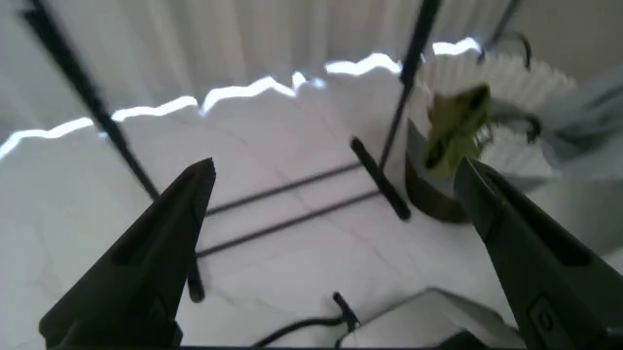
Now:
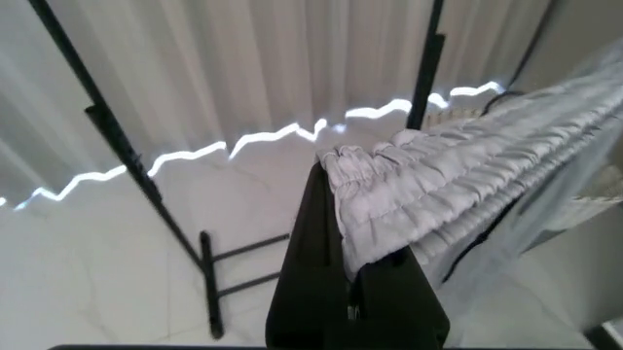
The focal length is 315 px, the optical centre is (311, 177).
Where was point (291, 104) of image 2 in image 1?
[268, 55]
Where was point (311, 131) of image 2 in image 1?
[289, 86]
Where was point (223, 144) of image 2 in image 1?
[192, 99]
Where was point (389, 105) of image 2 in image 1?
[369, 60]
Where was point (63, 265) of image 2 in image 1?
[9, 233]
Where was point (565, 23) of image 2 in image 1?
out of view
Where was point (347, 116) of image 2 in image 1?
[328, 71]
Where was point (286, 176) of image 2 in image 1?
[264, 133]
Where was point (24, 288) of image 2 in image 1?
out of view
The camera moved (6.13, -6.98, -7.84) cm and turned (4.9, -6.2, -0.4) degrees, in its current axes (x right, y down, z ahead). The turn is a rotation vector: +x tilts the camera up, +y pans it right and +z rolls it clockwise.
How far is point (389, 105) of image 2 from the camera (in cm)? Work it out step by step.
In image 1: (369, 60)
Lens distortion: small
Corrected for the turn = (369, 60) rotated by (-4.9, 6.2, 0.4) degrees = (404, 88)
Disparity in y = 88 - 105 = -17 px
Pixels from centre = 88 - 177 = -89 px
Depth = (focal length × move down - pixels from centre × move ahead) / disparity = (315 × (-6.98) - (-89) × (-7.84)) / (-17) = (-2198.7 - 697.76) / (-17) = -2896.46 / (-17) = 170.4 cm
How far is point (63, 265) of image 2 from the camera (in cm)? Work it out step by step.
In image 1: (9, 233)
Lens distortion: too large to triangulate
Depth ≈ 115.9 cm
